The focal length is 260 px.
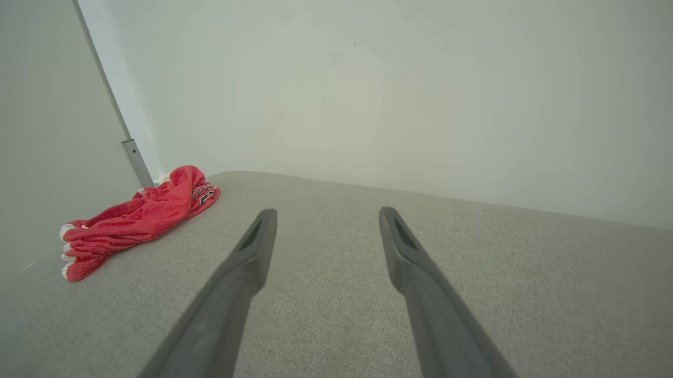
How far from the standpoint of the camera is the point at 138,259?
1.018 feet

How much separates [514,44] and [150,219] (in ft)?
1.99

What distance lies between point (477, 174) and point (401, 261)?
491 millimetres

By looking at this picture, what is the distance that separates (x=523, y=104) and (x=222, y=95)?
71.8 centimetres

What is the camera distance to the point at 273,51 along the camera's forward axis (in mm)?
599

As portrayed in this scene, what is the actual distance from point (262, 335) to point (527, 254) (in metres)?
0.26

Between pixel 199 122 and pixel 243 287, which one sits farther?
pixel 199 122

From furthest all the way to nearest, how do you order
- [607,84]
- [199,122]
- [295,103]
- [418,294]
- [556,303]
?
[199,122] → [295,103] → [607,84] → [556,303] → [418,294]

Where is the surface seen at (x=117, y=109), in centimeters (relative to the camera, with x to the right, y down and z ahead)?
(-76.2, -27.7, 88.6)

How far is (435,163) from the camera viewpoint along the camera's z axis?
20.64 inches

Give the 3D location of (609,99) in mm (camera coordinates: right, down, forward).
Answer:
(410, -131, 358)

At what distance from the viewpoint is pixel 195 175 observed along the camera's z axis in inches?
17.29

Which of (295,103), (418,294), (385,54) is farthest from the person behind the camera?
(295,103)

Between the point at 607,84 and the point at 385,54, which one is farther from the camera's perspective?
the point at 385,54

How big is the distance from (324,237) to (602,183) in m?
0.47

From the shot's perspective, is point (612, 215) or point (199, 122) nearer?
point (612, 215)

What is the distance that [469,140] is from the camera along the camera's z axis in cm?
47.7

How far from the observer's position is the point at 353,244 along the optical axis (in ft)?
0.94

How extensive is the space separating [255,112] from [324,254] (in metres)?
0.55

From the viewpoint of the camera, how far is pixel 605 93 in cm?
35.8

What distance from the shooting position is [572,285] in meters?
0.21

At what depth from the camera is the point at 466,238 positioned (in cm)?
28.4

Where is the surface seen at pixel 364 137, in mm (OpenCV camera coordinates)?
(69, -112, 579)
